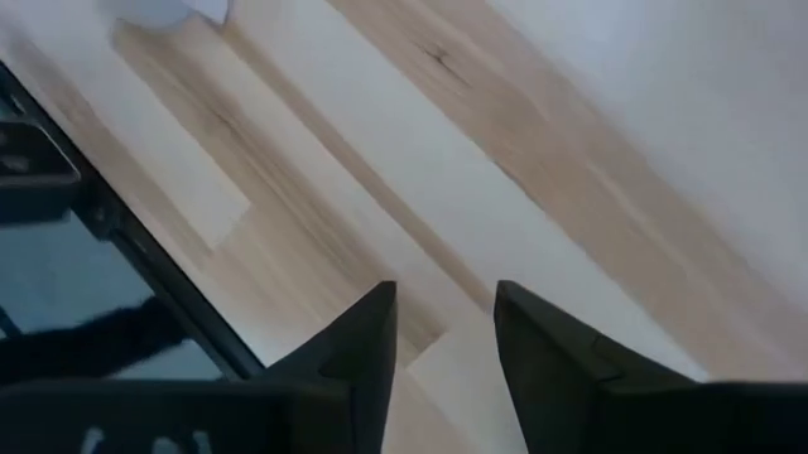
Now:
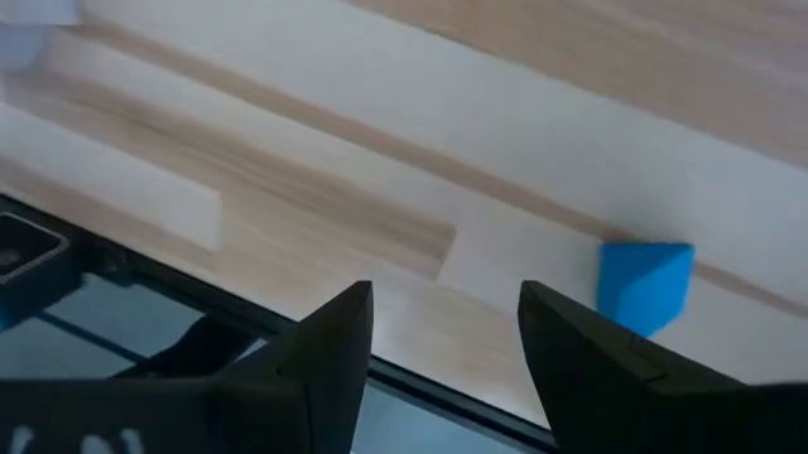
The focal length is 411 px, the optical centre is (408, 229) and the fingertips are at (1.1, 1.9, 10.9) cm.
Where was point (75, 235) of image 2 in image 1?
[88, 174]
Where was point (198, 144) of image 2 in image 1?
[259, 157]
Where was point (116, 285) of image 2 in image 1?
[91, 234]
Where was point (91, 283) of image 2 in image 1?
[71, 220]
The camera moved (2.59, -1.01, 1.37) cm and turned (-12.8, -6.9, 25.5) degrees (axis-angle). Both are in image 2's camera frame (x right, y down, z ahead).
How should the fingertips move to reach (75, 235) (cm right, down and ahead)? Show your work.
Match in image 1: (88, 174)
Lens distortion: small
Without the rotation = (88, 174) rotated by (12.8, 6.9, -25.5) degrees = (143, 215)
Parallax in x = 143 − 75 = 68 px
Pixels from centre = 143 − 408 = -265 px
Depth = (focal length × move right − pixels from centre × move ahead) / parallax = (411 × 2.59 − (-265) × 1.37) / 68 = (1064.49 − (-363.05)) / 68 = 1427.54 / 68 = 21.0 cm
Right of the camera ≈ -17.3 cm
Down from the camera ≈ 0.3 cm
Offset = (right, down, depth) − fingertips = (-17.3, 0.3, 21.0) − (1.1, 1.9, 10.9) = (-18.4, -1.6, 10.1) cm
Would the fingertips close on that exact spot? no
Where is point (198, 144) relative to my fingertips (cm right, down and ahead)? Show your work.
Match in image 1: (259, 157)
Lens distortion: small
Without the rotation = (259, 157) rotated by (12.8, 6.9, -25.5) degrees = (270, 128)
Parallax in x = 270 − 198 = 72 px
Pixels from centre = 270 − 408 = -138 px
Depth = (focal length × move right − pixels from centre × move ahead) / parallax = (411 × 2.59 − (-138) × 1.37) / 72 = (1064.49 − (-189.06)) / 72 = 1253.55 / 72 = 17.4 cm
Right of the camera = (x − centre x) × depth / focal length = (198 − 408) × 17.4 / 411 = -8.9 cm
Down from the camera = (y − centre y) × depth / focal length = (144 − 229) × 17.4 / 411 = -3.6 cm
Offset = (right, down, depth) − fingertips = (-8.9, -3.6, 17.4) − (1.1, 1.9, 10.9) = (-10.0, -5.5, 6.5) cm
Would the fingertips close on that exact spot? no
